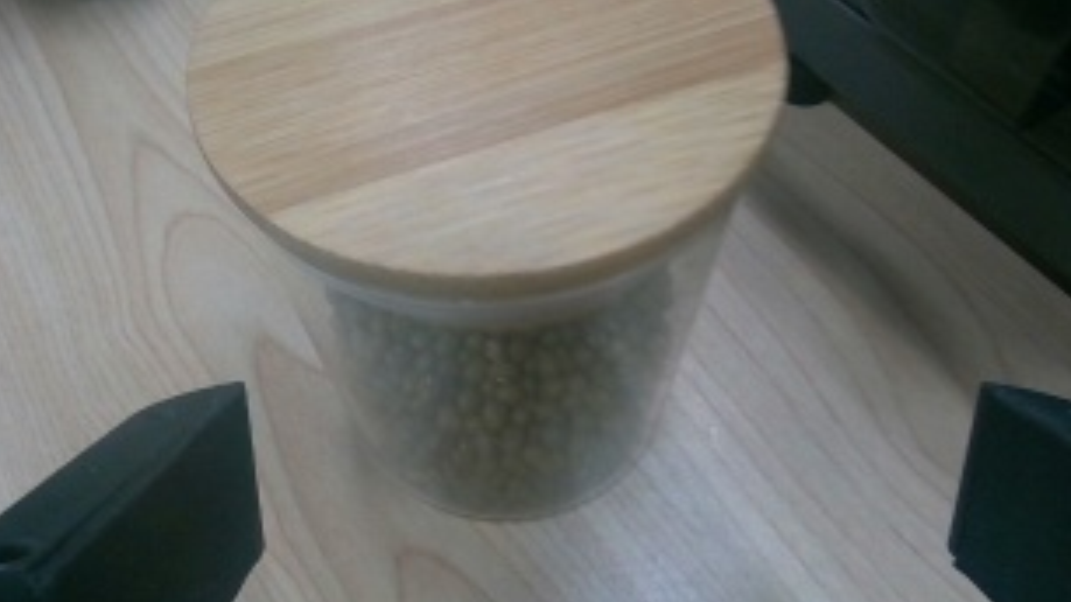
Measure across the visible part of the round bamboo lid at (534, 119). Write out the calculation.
Physical size: about 5.8 cm
Opposite edges: (194, 119), (771, 119)
Apparent size = 771 - 194 = 577 px
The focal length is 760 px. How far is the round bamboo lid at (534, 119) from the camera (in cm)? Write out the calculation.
Distance from the camera = focal length * physical size / apparent size = 760 * 5.8 / 577 = 7.6 cm
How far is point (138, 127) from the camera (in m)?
0.174
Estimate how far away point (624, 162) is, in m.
0.073
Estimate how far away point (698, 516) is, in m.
0.128
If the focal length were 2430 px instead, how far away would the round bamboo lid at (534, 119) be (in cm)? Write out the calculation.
Distance from the camera = focal length * physical size / apparent size = 2430 * 5.8 / 577 = 24.4 cm
